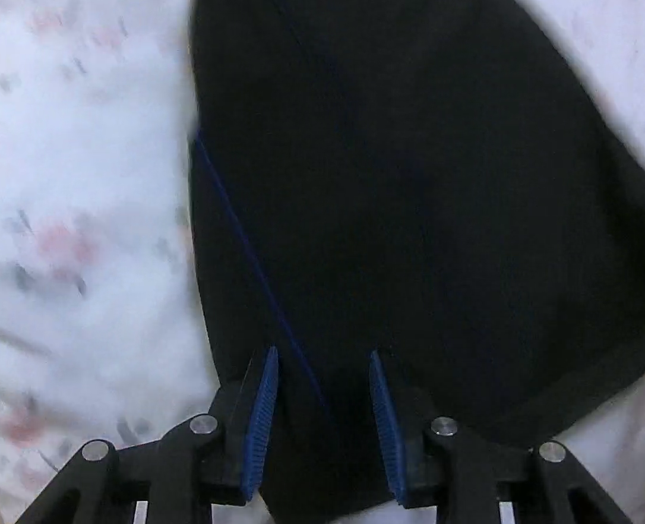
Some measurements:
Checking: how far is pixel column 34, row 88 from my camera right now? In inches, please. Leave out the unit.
5.7

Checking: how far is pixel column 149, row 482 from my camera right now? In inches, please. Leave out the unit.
2.4

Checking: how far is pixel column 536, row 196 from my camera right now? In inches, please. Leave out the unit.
5.6

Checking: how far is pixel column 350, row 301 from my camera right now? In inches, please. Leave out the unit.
5.0

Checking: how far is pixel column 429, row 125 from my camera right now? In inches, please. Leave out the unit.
5.5

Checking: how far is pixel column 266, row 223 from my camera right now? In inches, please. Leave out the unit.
5.1

